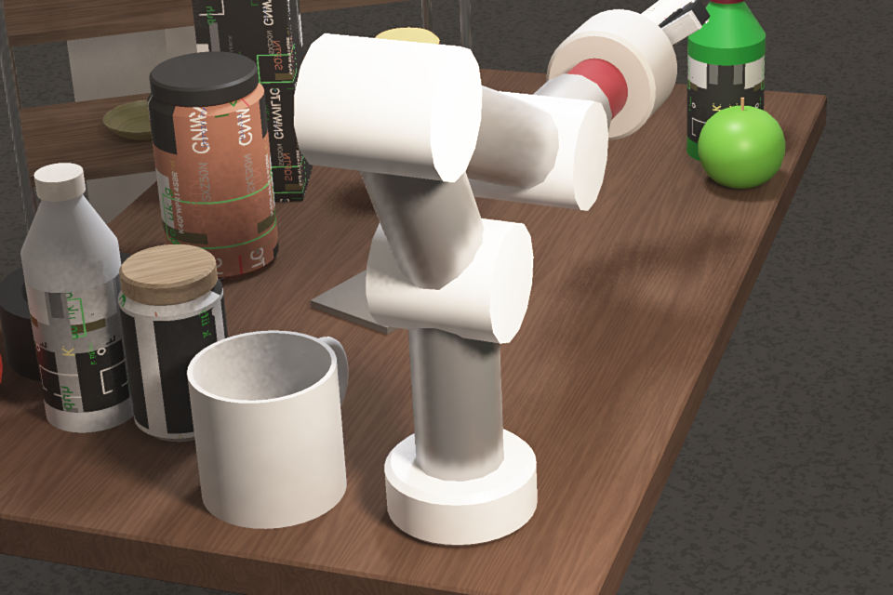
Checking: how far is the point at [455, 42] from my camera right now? 4.67 m.
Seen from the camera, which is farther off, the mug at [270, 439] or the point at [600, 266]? Farther: the point at [600, 266]
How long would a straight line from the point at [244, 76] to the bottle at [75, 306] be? Around 0.25 m.
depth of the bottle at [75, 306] Its depth is about 1.25 m.
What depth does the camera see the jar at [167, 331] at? About 1.23 m from the camera.
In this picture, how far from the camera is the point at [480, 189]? About 1.23 m.
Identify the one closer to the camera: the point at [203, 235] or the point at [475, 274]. The point at [475, 274] is closer to the camera.
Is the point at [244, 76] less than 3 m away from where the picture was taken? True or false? true
